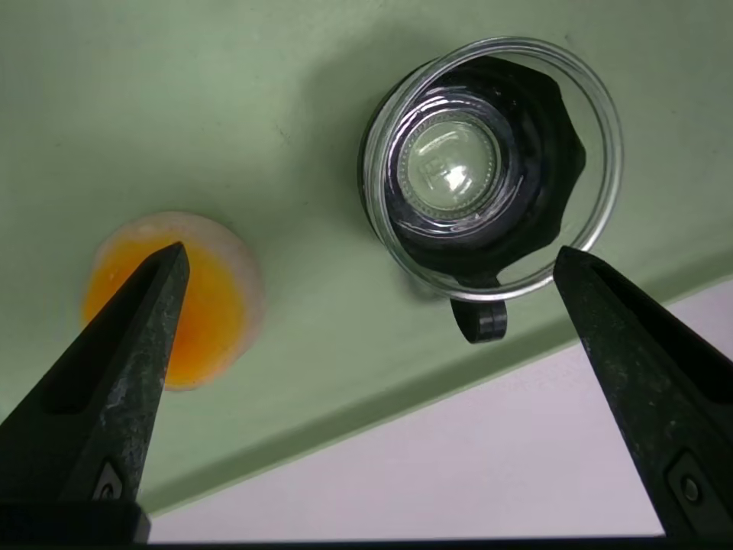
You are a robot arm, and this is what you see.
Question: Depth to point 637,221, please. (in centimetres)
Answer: 21.2cm

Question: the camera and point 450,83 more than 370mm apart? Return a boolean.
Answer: false

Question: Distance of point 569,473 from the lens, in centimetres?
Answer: 24.7cm

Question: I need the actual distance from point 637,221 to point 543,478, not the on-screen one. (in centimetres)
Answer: 12.9cm

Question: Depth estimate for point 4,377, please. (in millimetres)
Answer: 189mm

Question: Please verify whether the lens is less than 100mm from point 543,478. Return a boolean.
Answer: false

